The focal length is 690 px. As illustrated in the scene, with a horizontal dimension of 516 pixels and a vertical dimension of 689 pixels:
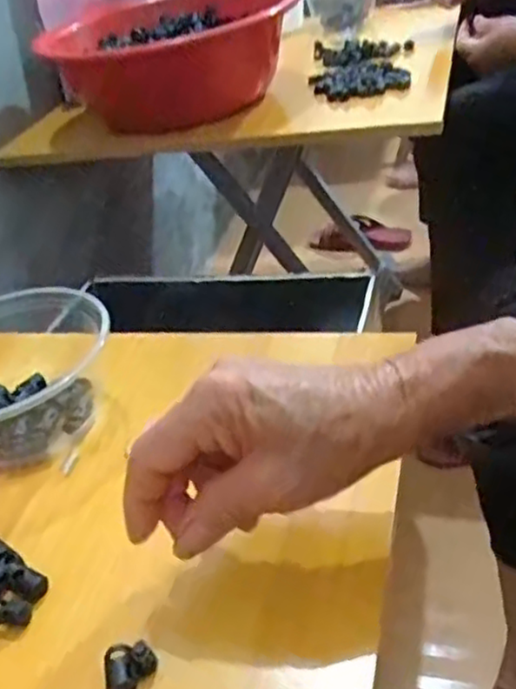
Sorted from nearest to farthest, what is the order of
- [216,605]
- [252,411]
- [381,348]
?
[252,411] < [216,605] < [381,348]

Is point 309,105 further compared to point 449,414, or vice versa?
point 309,105

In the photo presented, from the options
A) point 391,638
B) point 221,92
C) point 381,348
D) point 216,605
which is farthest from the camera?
point 221,92

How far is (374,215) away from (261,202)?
0.873 m

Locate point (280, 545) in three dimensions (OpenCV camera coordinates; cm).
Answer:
(1.1, 10.1, 34.3)

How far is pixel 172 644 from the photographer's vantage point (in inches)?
12.05

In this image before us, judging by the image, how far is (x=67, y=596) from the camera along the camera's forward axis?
0.336 meters

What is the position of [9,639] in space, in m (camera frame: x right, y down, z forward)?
(-0.118, 0.140, 0.324)

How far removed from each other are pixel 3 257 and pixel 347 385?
89.4cm

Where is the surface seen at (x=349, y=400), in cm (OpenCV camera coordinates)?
(3.8, 2.3, 28.3)

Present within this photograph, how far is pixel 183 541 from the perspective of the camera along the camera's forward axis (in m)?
0.304

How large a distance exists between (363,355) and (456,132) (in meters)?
0.589

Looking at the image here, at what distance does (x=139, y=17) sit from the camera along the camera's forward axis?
1031mm

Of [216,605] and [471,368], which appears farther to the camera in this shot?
[216,605]

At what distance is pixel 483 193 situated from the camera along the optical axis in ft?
3.343

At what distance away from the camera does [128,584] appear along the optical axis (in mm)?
336

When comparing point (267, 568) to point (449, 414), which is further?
point (267, 568)

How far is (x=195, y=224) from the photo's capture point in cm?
161.5

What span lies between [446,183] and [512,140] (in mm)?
115

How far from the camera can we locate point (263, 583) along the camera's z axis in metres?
0.326

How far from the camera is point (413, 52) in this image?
3.352ft

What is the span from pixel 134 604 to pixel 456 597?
2.076 feet
